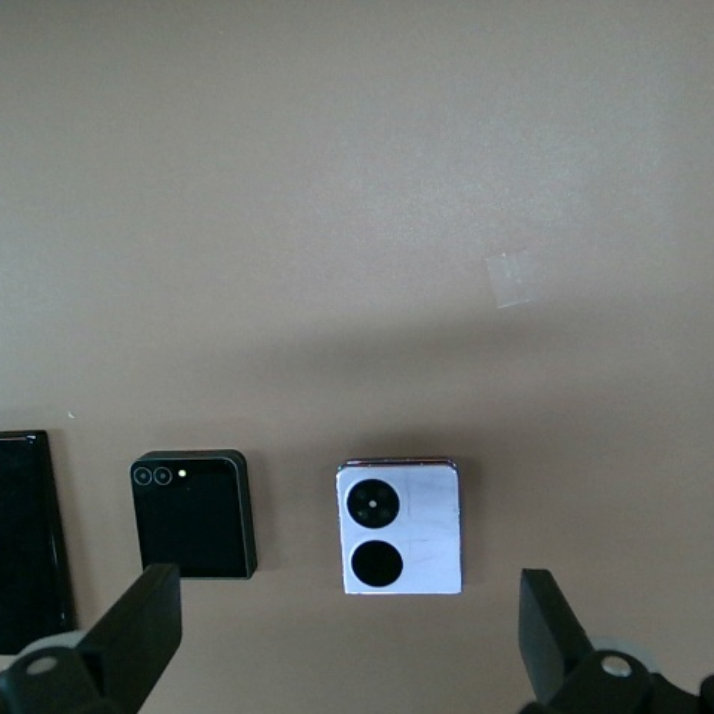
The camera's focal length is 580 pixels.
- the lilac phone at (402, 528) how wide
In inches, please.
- I'd estimate 2.9 in.
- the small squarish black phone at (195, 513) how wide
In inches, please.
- I'd estimate 2.9 in.
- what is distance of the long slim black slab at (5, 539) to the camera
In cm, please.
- The camera is 38.4 cm from the long slim black slab at (5, 539).
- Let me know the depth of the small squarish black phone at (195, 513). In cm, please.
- The camera is 36.3 cm from the small squarish black phone at (195, 513).
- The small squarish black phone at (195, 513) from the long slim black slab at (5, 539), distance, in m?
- Looks like 0.140 m.
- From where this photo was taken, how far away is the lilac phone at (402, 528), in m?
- The depth is 0.351 m.
